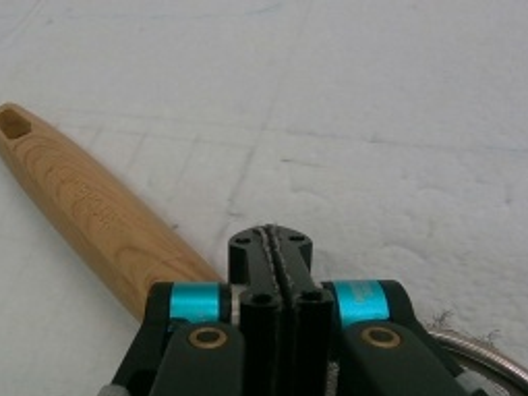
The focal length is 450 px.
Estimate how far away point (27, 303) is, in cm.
13.5
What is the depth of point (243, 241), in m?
0.098
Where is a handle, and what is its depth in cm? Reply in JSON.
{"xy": [81, 202], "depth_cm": 12.0}
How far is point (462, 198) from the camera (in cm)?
11.6
